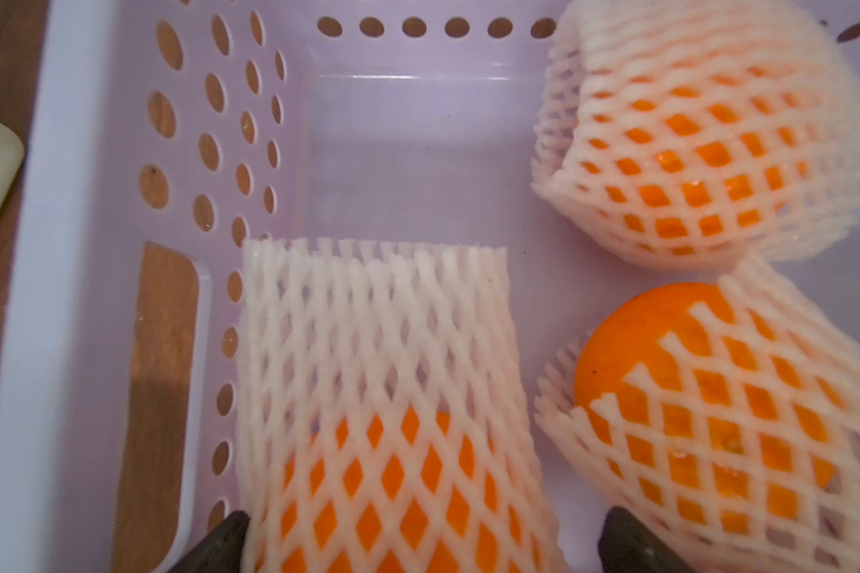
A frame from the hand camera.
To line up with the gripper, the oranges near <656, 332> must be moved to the left in this image.
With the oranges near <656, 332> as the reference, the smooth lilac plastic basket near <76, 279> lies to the left in the picture.
